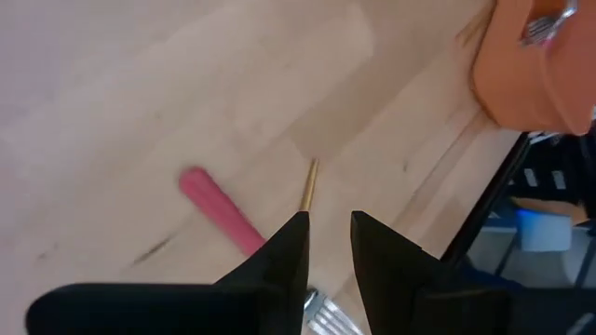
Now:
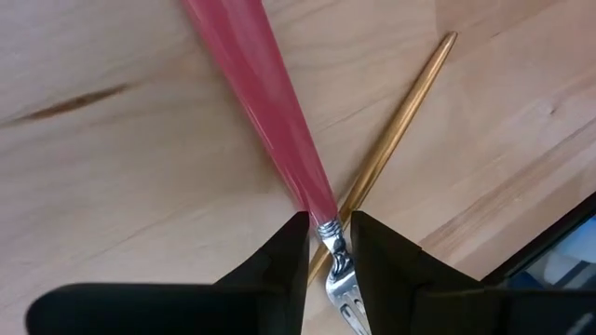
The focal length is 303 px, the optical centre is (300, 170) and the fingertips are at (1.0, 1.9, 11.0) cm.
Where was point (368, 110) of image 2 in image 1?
[286, 209]
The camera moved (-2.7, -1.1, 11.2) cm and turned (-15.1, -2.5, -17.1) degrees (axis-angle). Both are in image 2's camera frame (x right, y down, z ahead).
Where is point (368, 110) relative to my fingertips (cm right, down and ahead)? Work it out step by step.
Match in image 1: (286, 209)
Lens distortion: small
Corrected for the turn = (286, 209) rotated by (15.1, 2.5, 17.1) degrees = (300, 126)
Parallax in x = 300 − 368 = -68 px
Pixels from centre = 300 − 300 = 0 px
Depth = (focal length × move right − pixels from centre × move ahead) / parallax = (303 × (-2.7) − 0 × 11.2) / (-68) = (-818.1 − 0) / (-68) = -818.1 / (-68) = 12.0 cm
Right of the camera = (x − centre x) × depth / focal length = (368 − 300) × 12.0 / 303 = 2.7 cm
Down from the camera = (y − centre y) × depth / focal length = (110 − 170) × 12.0 / 303 = -2.4 cm
From the fingertips = (right, down, depth) − fingertips = (2.7, -2.4, 12.0) − (1.0, 1.9, 11.0) = (1.7, -4.3, 1.0) cm
Would closing now pinch that exact spot? no
